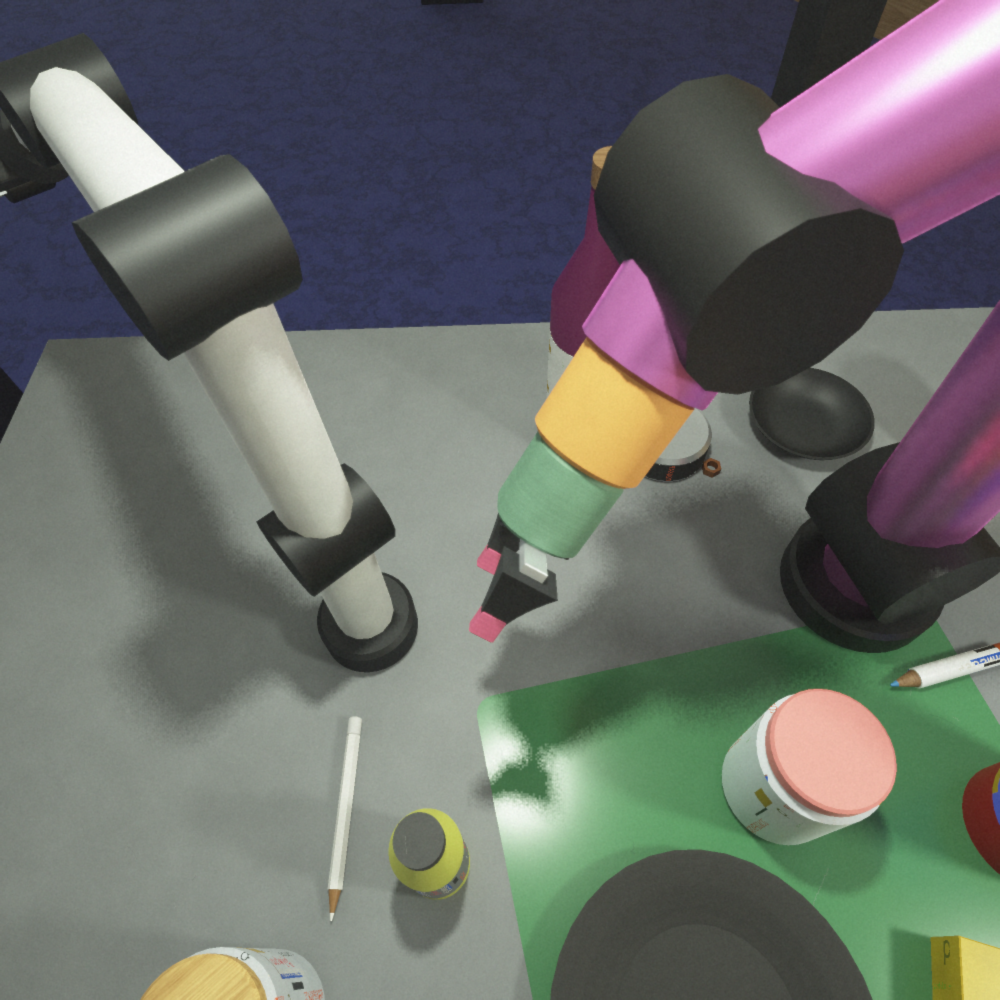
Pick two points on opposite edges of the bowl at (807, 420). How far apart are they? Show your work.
Real size: about 10.7 cm
Endpoints: (766, 437), (864, 397)
Size in the image = sqrt((864 - 766)^2 + (437 - 397)^2) = 106 px
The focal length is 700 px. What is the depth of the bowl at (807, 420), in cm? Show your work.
Depth = focal length * real size / size in the image = 700 * 10.7 / 106 = 70.7 cm
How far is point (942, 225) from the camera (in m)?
2.105
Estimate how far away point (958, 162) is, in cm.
25.1
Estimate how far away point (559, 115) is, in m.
2.491
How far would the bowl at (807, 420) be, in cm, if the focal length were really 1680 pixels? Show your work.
Depth = focal length * real size / size in the image = 1680 * 10.7 / 106 = 169.6 cm
